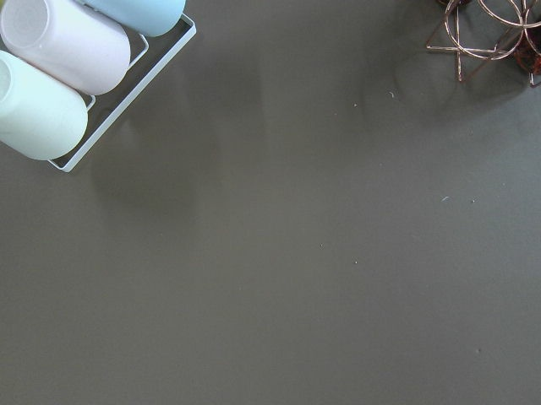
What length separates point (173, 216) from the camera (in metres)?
0.435

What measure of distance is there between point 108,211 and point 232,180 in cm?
14.1

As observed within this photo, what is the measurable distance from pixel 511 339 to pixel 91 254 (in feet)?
1.527

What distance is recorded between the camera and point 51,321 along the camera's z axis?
0.414m

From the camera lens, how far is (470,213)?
44.6cm

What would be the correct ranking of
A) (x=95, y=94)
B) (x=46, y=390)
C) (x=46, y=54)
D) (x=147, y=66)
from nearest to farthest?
(x=46, y=54) → (x=95, y=94) → (x=46, y=390) → (x=147, y=66)

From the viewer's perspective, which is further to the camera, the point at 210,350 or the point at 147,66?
the point at 147,66

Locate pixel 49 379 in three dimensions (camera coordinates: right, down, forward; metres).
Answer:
(-0.229, 0.181, 0.405)

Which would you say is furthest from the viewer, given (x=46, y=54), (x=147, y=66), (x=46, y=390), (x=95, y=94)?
(x=147, y=66)

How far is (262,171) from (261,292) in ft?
0.440

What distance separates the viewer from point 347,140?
1.491ft

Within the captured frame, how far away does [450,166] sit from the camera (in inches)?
17.85

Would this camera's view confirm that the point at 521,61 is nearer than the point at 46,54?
No

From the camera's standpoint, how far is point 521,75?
1.554ft

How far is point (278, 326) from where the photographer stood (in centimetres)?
42.0

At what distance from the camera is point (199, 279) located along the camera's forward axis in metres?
0.426

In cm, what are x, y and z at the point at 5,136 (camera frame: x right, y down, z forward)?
(-21.5, -5.6, 31.7)

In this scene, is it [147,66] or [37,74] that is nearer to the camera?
[37,74]

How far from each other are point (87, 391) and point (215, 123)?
316mm

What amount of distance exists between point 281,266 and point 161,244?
0.133 m

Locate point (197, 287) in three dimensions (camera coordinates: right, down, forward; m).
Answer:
(-0.079, 0.089, 0.424)

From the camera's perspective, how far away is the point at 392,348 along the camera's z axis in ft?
1.380

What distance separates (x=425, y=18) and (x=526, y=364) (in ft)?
1.359
